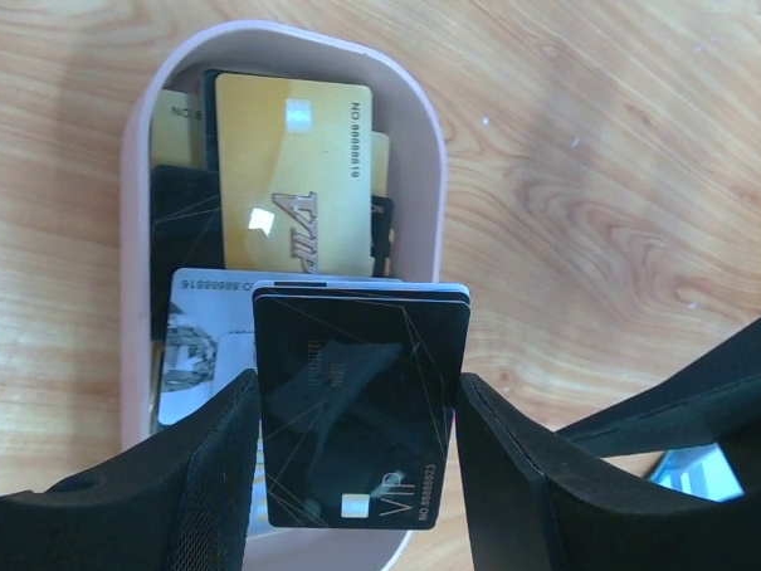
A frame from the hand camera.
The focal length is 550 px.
If the black VIP card at (360,351) were moved halfway toward the yellow card at (179,107), would it then be right of the yellow card at (179,107) in the camera's view?
yes
If you traced a finger across the picture starting from its right side, would it hit the yellow card at (179,107) after the black VIP card at (360,351)?
yes
A horizontal line sweeps down the photo from the top edge. Which of the yellow card at (179,107) or the black VIP card at (360,351) does it touch first?
the yellow card
